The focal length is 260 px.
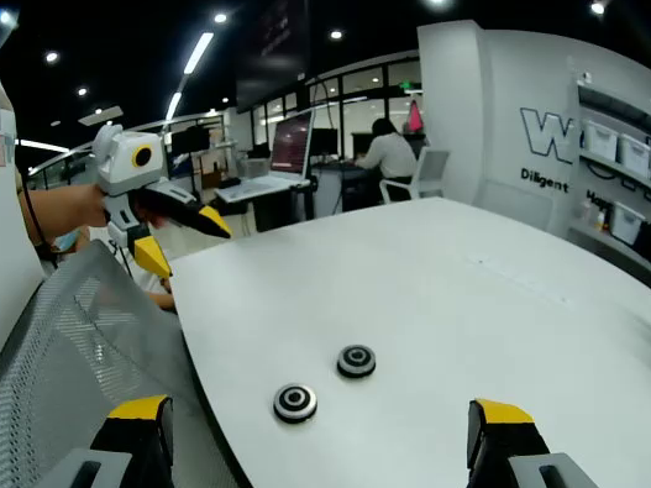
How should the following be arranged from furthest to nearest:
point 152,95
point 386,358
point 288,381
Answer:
point 152,95
point 386,358
point 288,381

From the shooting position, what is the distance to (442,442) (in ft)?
0.574

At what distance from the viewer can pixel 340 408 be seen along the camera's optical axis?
225mm

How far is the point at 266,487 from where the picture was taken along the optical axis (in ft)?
0.464

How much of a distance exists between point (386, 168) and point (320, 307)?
6.244ft

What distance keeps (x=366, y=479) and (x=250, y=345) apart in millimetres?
220

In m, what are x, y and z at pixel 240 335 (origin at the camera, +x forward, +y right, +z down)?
(0.328, -0.117, 0.124)

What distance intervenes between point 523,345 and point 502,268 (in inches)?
10.68

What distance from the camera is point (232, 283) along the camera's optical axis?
457 mm

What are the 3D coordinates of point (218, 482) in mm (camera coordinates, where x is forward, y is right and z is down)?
(147, -99, 214)

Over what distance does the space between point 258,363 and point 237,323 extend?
0.091m

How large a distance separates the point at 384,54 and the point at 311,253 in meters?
3.491

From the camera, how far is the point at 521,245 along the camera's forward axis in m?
0.659

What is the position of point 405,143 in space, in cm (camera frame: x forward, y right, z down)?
(207.3, 68.9, -88.0)

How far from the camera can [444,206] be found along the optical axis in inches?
41.04

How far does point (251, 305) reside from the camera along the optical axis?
15.51 inches

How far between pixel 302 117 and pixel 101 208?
2.288 feet

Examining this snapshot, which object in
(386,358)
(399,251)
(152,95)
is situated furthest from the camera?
(152,95)

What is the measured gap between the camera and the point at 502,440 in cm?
5.2

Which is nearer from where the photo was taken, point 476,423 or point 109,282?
point 476,423

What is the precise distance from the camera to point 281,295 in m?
0.422

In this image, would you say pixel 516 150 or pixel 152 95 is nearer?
pixel 516 150

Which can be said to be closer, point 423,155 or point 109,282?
point 109,282
